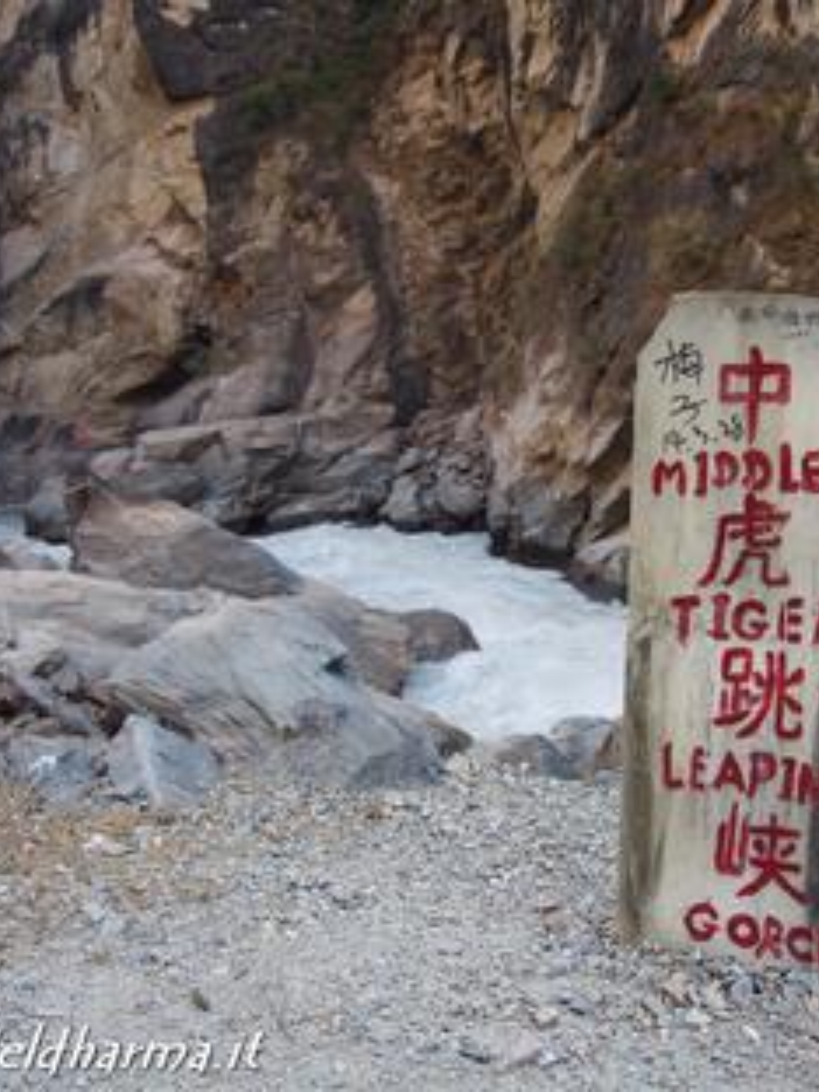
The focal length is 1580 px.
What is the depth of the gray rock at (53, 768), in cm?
625.8
